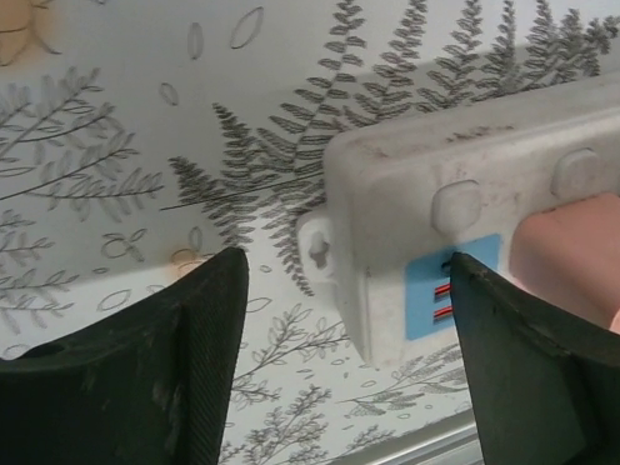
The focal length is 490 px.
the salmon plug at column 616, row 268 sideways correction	7 cm to the right
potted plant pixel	No potted plant visible
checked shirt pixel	Not in the image
